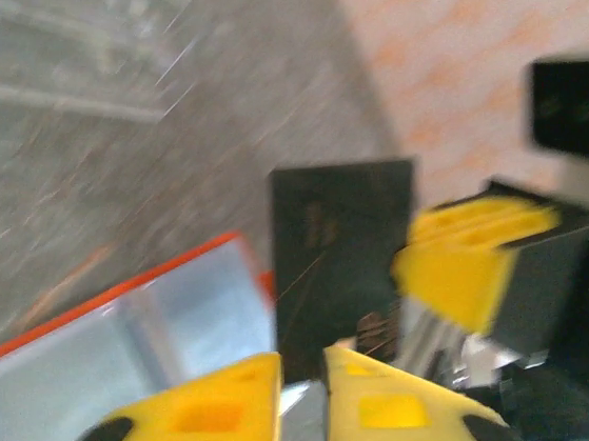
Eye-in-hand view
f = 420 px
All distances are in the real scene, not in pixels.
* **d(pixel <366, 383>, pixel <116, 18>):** 26 centimetres
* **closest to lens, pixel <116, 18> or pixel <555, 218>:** Pixel <555, 218>
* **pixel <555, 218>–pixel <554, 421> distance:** 24 centimetres
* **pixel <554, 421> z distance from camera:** 31 centimetres
